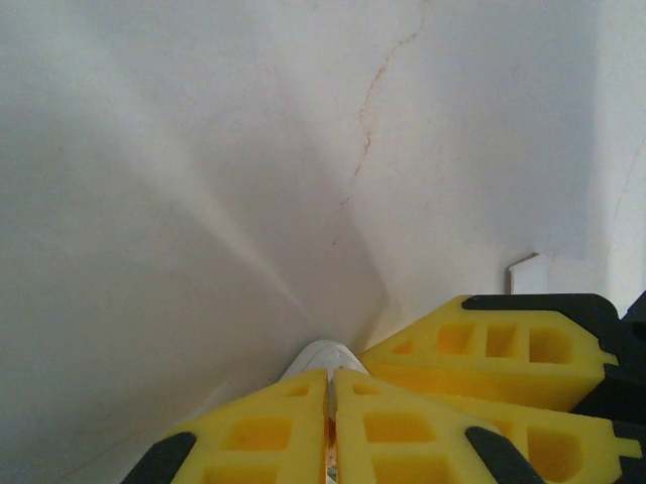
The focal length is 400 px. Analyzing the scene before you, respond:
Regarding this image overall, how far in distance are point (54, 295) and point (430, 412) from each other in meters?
0.071

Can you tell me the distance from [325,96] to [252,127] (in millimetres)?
24

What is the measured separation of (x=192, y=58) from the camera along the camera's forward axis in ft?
0.267

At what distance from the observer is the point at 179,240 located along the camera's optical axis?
85mm

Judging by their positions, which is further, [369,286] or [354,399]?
[369,286]

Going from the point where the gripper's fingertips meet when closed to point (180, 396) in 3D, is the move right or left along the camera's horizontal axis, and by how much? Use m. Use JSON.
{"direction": "left", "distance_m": 0.034}

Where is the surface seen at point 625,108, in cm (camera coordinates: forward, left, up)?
(27.2, -20.9, 9.2)

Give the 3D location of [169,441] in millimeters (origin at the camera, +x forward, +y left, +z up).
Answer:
(62, 24, -31)

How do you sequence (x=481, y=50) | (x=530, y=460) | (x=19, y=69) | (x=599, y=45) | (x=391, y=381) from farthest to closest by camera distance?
1. (x=599, y=45)
2. (x=481, y=50)
3. (x=391, y=381)
4. (x=530, y=460)
5. (x=19, y=69)

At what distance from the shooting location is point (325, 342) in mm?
114

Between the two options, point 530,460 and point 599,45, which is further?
point 599,45

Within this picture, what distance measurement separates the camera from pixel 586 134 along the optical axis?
0.233m

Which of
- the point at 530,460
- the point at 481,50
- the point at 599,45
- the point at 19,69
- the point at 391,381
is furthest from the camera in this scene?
the point at 599,45

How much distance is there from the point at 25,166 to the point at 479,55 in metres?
0.149

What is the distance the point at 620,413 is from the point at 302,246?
89 millimetres

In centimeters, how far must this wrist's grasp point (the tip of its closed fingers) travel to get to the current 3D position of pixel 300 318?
2.3

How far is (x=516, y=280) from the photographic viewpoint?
19.0cm

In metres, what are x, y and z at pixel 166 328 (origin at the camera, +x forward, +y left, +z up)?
(0.086, 0.034, -0.019)

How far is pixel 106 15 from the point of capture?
7.0cm

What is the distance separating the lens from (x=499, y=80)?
160mm

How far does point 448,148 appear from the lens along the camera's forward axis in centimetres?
14.4

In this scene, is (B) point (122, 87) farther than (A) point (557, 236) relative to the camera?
No

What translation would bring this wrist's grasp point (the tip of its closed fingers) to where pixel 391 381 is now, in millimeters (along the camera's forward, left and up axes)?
(22, -18, -6)

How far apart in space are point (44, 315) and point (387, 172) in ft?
0.311

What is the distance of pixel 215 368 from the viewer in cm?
9.5

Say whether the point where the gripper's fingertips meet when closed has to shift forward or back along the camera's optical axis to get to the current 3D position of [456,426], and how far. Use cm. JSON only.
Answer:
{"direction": "back", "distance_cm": 2.9}

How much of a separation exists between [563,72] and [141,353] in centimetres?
22.7
